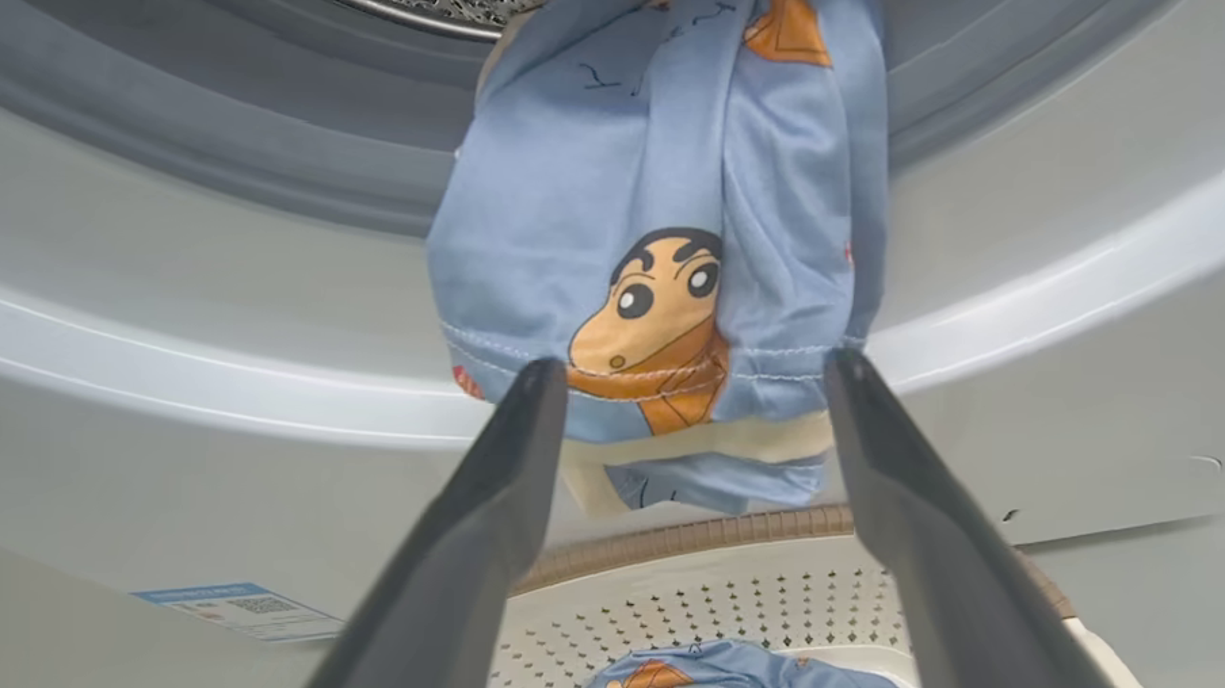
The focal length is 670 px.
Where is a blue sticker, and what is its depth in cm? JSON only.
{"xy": [218, 604], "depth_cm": 32.5}
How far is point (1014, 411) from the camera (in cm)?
23.7
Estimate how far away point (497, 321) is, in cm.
14.9
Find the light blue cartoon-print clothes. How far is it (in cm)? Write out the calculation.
Location: (668, 224)
Opposite edges: (434, 218), (886, 218)
Apparent span = 886 - 434 = 452 px
Actual span ≈ 10.5 cm
Distance = focal length · actual span / apparent span = 670 · 10.5 / 452 = 15.6 cm
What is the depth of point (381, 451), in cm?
21.7
